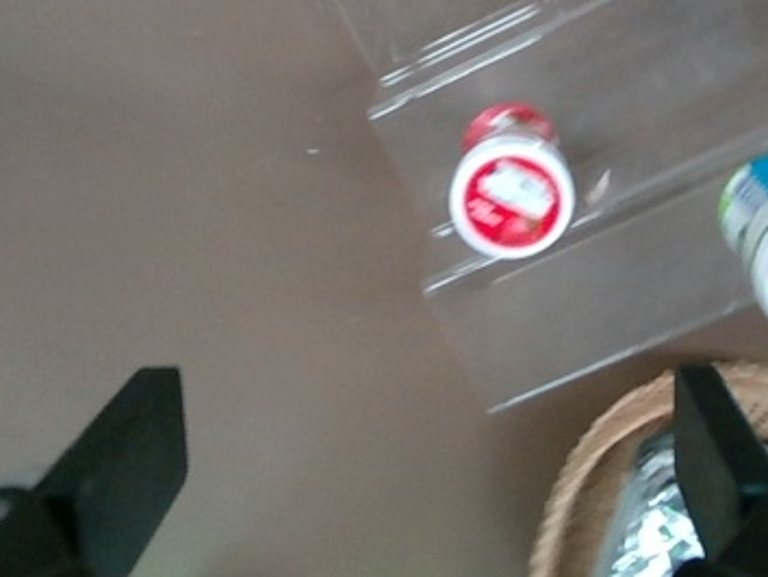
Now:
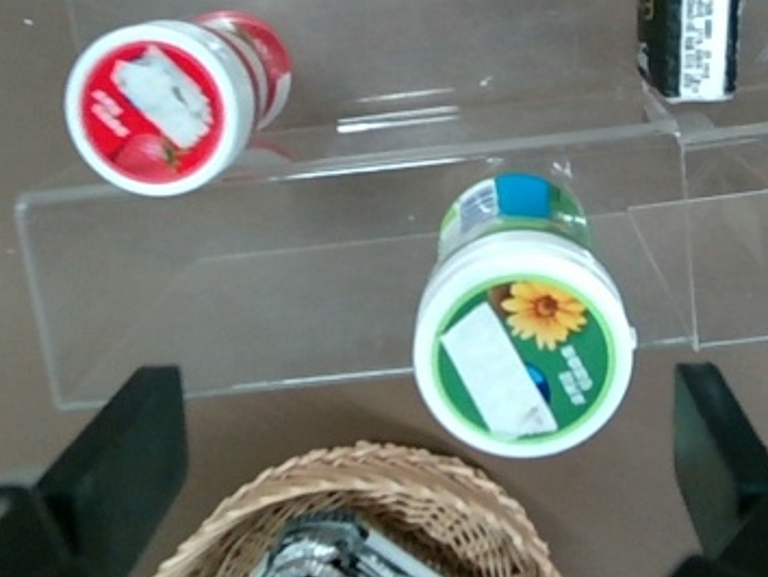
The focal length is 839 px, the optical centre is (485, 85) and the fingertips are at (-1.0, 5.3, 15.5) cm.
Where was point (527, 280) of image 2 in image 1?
out of view
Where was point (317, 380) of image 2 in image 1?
[663, 340]
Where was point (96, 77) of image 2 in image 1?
[469, 192]
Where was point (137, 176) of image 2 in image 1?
[513, 247]
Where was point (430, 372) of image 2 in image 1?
out of view
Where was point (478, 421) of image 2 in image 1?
out of view
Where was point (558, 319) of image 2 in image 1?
out of view
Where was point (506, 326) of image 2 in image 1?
out of view
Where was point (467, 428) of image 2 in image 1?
out of view
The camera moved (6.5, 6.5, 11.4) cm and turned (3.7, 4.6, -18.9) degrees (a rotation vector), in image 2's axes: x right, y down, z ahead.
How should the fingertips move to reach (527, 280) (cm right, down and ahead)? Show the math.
Match in image 1: out of view, so can't triangulate
Depth by eye: about 20.4 cm
Right of the camera = (x - centre x) * depth / focal length = (527 - 485) * 20.4 / 839 = 1.0 cm
Down from the camera = (y - centre y) * depth / focal length = (280 - 85) * 20.4 / 839 = 4.7 cm
Offset = (right, down, depth) - fingertips = (1.0, 4.7, 20.4) - (-1.0, 5.3, 15.5) = (2.0, -0.6, 4.9) cm
Is that point where the fingertips would close? no
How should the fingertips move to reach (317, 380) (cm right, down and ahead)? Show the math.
Match in image 1: (663, 340)
Lens distortion: small
Without the rotation = (663, 340) rotated by (-3.7, -4.6, 18.9) degrees = (496, 431)
Disparity in x = 496 - 317 = 179 px
Pixels from centre = 496 - 485 = 11 px
Depth = (focal length * move right - pixels from centre * move ahead) / disparity = (839 * 6.5 - 11 * 11.4) / 179 = (5453.5 - 125.4) / 179 = 5328.1 / 179 = 29.8 cm
Right of the camera = (x - centre x) * depth / focal length = (317 - 485) * 29.8 / 839 = -6.0 cm
Down from the camera = (y - centre y) * depth / focal length = (380 - 85) * 29.8 / 839 = 10.5 cm
Offset = (right, down, depth) - fingertips = (-6.0, 10.5, 29.8) - (-1.0, 5.3, 15.5) = (-5.0, 5.2, 14.3) cm
Is that point where the fingertips would close? no
